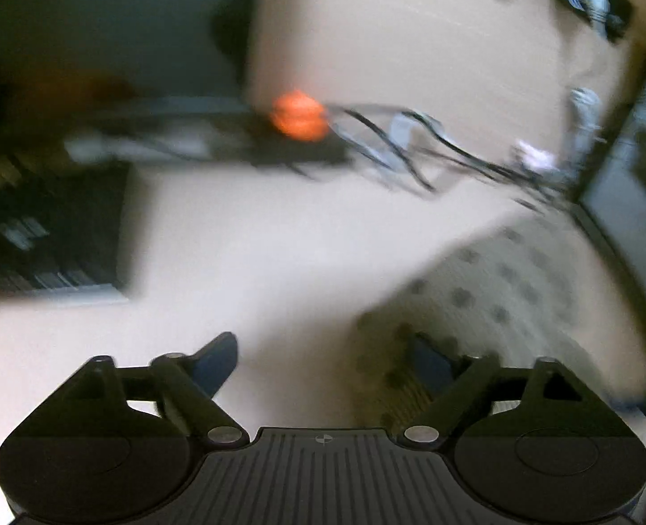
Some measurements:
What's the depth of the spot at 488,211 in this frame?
0.397m.
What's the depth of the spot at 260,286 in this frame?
0.263m.
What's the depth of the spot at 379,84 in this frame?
0.349m.
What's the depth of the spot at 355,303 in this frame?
0.269m.
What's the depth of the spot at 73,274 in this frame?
0.204m.
